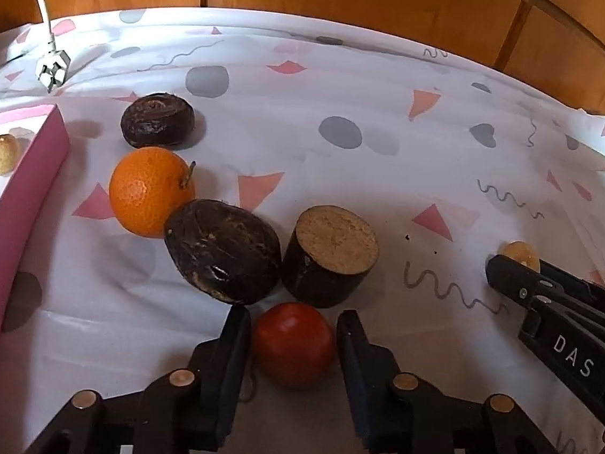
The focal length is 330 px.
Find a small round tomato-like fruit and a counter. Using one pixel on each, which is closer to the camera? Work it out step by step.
Small round tomato-like fruit: pixel (293, 351), depth ≈ 10.0 cm
Counter: pixel (349, 157), depth ≈ 20.2 cm
Compare the depths: 10.0 < 20.2
Closer: small round tomato-like fruit
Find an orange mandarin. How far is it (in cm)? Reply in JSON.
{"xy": [151, 191], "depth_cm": 11.8}
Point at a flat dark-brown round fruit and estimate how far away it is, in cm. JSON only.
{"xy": [156, 120], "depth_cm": 16.4}
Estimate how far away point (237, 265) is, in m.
0.108
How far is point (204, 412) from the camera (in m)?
0.068
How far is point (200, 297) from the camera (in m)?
0.124
